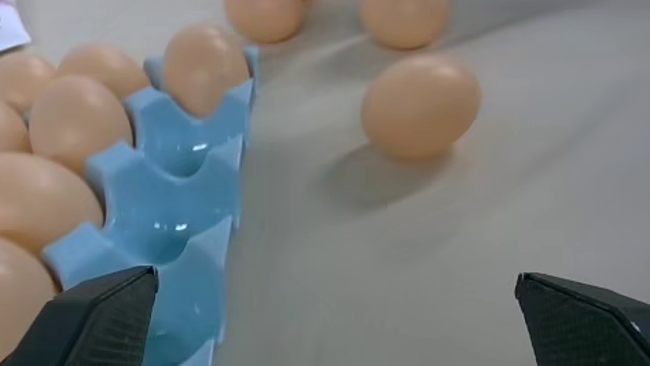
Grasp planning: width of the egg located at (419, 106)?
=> around 1.8 in
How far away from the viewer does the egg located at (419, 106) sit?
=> around 8.2 in
